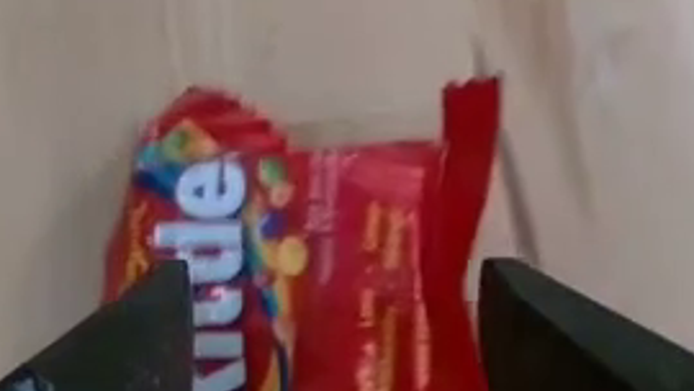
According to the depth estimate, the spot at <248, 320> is 124 mm from the camera.
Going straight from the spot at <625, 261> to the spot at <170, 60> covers 91 mm.
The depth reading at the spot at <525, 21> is 167 mm.
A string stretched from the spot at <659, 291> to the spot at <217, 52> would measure 92 mm.
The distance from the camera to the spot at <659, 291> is 157 mm.
